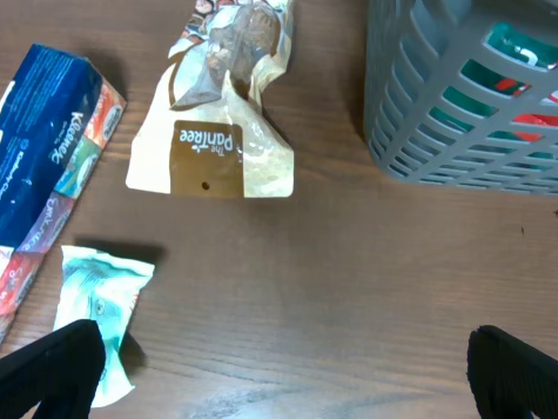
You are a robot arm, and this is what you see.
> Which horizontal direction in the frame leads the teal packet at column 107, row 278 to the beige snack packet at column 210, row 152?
Right
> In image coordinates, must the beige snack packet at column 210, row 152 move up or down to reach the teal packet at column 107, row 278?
Down
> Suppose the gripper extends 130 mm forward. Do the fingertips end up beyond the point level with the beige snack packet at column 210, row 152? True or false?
False
